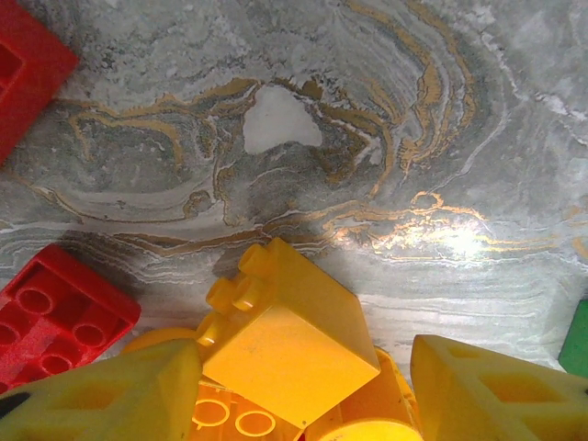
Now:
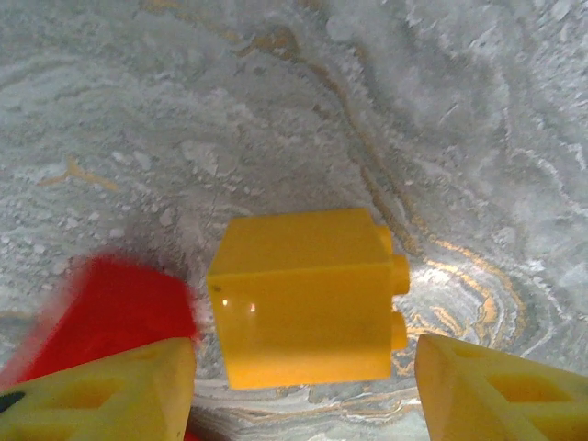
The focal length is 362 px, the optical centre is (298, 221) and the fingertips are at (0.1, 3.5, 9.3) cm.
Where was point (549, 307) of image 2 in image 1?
[502, 81]
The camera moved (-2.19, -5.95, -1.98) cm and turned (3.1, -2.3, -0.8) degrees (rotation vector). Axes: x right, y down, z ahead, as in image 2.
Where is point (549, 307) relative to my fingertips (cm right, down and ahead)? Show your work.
Match in image 1: (502, 81)
Lens distortion: small
With the camera's turn undone = (502, 81) rotated by (-3.1, 2.3, 0.8) degrees = (519, 103)
Shift in y = 103 - 307 = -204 px
Pixels from centre = 103 - 221 = -118 px
Depth = (focal length × move down - pixels from centre × move ahead) / shift = (362 × (-5.95) - (-118) × (-1.98)) / (-204) = (-2153.9 - 233.64) / (-204) = -2387.54 / (-204) = 11.7 cm
Right of the camera ≈ 8.3 cm
Down from the camera ≈ 2.8 cm
Offset = (right, down, depth) - fingertips = (8.3, 2.8, 11.7) - (0.1, 3.5, 9.3) = (8.2, -0.7, 2.4) cm
Is that point where the fingertips would close? no
